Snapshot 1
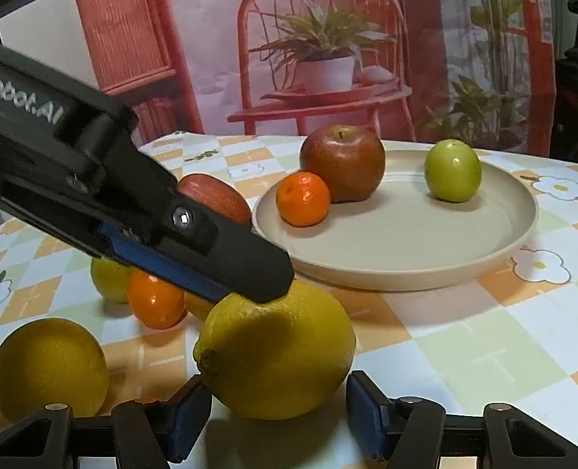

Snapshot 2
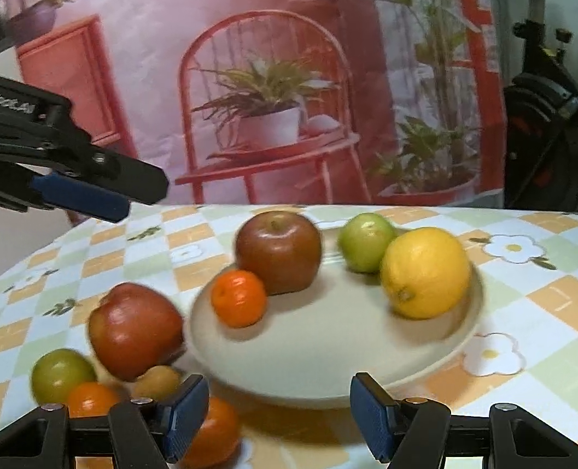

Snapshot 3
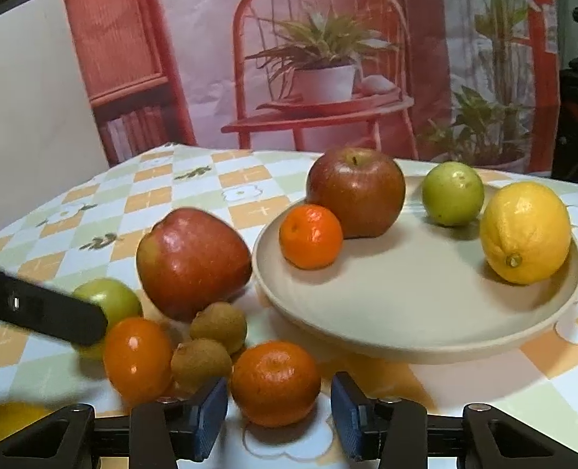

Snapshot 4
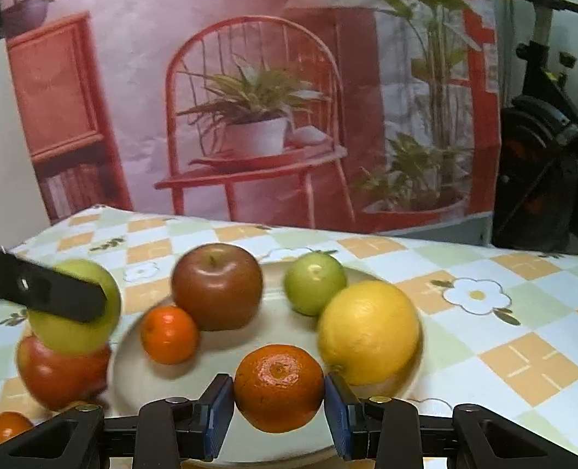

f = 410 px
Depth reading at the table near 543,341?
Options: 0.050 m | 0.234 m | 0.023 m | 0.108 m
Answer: 0.234 m
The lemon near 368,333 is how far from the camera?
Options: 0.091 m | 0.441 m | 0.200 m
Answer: 0.200 m
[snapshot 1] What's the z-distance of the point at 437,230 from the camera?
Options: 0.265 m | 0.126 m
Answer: 0.265 m
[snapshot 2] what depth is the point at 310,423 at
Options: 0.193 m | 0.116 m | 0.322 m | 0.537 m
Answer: 0.193 m
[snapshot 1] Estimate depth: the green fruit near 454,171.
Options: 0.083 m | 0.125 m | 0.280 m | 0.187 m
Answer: 0.280 m
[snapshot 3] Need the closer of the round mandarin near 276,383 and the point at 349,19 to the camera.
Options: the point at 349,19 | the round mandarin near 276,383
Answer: the round mandarin near 276,383
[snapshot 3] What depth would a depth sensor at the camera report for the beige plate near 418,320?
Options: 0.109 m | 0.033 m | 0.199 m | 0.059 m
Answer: 0.199 m
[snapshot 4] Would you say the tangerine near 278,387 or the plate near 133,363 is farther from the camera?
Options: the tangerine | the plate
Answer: the plate
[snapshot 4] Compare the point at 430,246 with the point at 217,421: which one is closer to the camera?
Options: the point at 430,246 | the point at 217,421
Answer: the point at 217,421
